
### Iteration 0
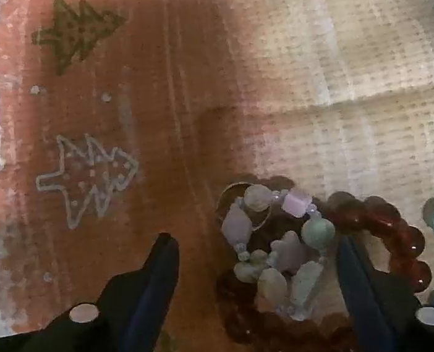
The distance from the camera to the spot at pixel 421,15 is 14.7 cm.
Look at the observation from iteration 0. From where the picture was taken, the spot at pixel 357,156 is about 13.7 cm away.

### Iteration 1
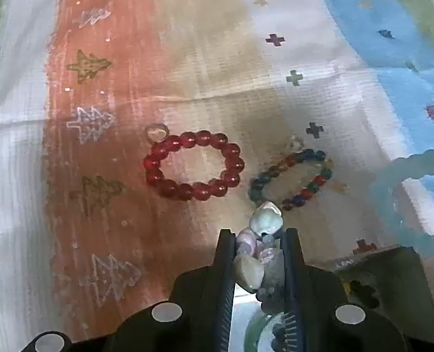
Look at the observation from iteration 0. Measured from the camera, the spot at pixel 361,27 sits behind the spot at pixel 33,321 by 2.4 cm.
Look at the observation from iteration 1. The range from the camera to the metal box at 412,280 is 20.8 cm.

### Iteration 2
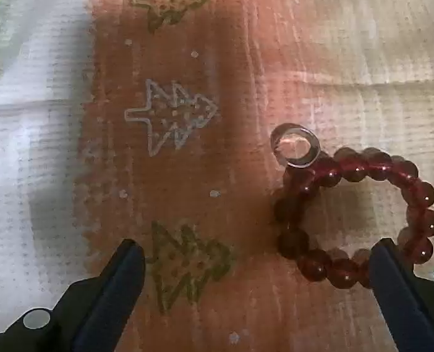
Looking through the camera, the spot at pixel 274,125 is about 16.7 cm away.
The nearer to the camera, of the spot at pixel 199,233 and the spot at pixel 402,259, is the spot at pixel 402,259.
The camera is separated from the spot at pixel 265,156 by 16.4 cm.

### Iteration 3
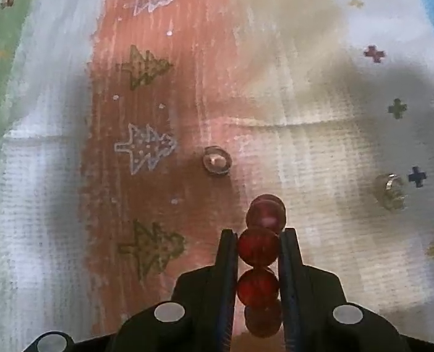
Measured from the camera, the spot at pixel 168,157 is 24.8 cm away.

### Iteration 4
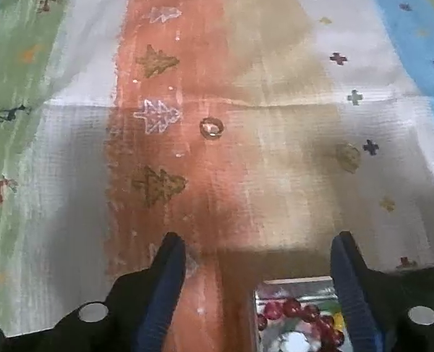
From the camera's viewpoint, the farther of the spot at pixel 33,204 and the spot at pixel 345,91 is the spot at pixel 345,91.
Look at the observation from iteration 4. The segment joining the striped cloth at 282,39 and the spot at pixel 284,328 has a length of 28.9 cm.
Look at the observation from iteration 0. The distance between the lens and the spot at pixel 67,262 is 13.0 cm.
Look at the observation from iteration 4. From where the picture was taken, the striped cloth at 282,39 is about 38.3 cm away.
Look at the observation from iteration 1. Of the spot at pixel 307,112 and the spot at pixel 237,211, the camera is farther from the spot at pixel 307,112.
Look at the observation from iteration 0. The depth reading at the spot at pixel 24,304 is 12.5 cm.
